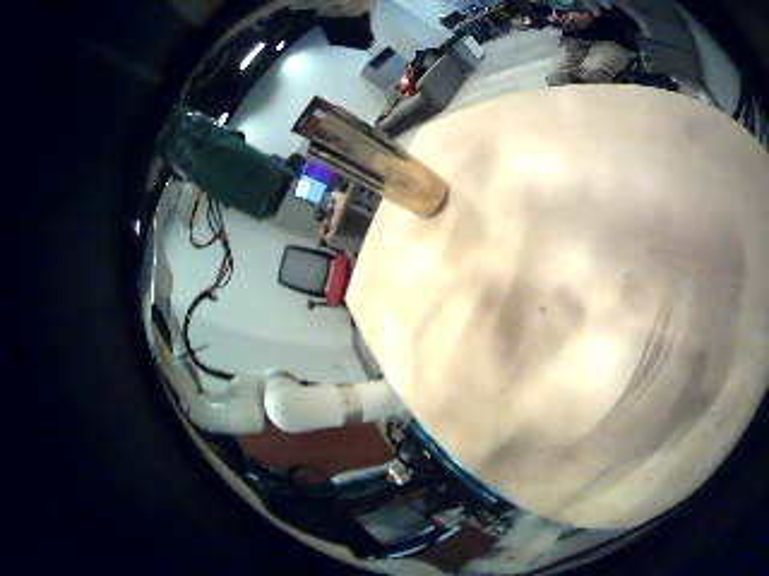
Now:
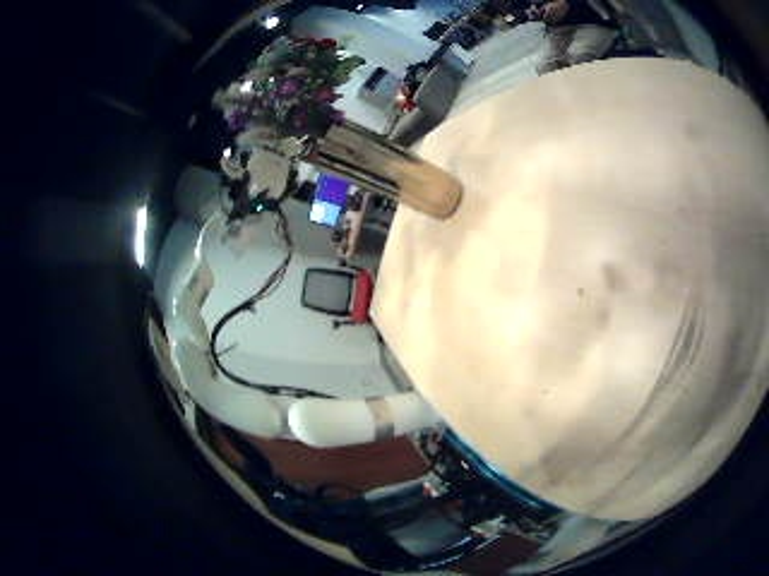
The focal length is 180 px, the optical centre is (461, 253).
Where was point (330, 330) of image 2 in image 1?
[305, 309]
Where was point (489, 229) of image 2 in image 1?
[472, 231]
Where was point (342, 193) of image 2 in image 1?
[329, 172]
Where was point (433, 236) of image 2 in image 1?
[415, 233]
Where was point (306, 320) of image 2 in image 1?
[281, 298]
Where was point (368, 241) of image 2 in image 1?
[351, 223]
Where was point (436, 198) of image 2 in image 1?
[420, 196]
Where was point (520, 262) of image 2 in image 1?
[498, 269]
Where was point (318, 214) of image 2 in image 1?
[303, 191]
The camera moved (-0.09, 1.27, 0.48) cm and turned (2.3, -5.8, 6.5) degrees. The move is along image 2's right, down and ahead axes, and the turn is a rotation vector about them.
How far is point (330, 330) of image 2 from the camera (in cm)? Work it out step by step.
Match in image 1: (305, 309)
Lens distortion: too large to triangulate
Depth ≈ 160.8 cm
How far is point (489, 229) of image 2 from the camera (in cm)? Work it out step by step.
Match in image 1: (472, 231)
Lens distortion: small
Without the rotation = (472, 231) rotated by (-2.3, 5.8, -6.5) degrees = (488, 236)
Parallax in y = 236 − 229 = 7 px, too small to triangulate
Depth ≈ 30.0 cm
